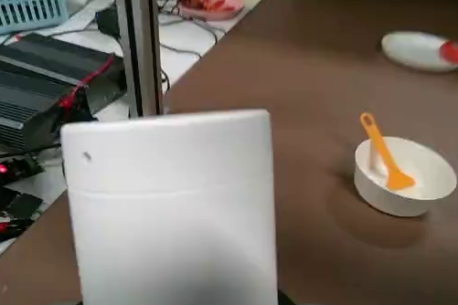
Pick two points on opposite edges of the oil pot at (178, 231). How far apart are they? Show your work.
True size ≈ 5.4 cm
Edge pixels: (76, 253), (275, 240)
Size in the image = √((275 − 76)² + (253 − 240)²) = 199 px
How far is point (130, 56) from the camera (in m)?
0.476
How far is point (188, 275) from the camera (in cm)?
8.5
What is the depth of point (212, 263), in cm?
8.6
